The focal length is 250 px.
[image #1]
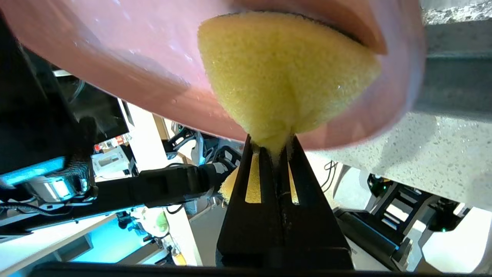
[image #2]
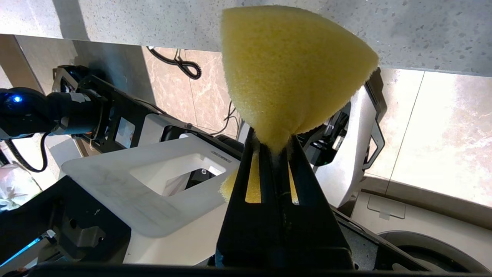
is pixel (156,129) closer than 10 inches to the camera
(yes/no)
No

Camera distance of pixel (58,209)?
8.7 inches

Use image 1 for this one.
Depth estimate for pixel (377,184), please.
41.8 inches

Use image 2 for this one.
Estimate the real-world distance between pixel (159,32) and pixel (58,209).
10.1 inches

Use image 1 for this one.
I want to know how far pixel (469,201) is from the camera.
10.4 inches

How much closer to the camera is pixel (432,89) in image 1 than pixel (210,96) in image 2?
50.6 inches

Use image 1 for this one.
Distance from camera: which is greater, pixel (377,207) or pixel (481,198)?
Pixel (377,207)

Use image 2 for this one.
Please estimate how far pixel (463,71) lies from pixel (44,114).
23.0 inches

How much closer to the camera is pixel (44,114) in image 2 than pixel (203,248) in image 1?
51.0 inches

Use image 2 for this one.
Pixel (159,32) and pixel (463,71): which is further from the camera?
Pixel (159,32)

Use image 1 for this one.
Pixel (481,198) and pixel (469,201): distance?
0.5 inches

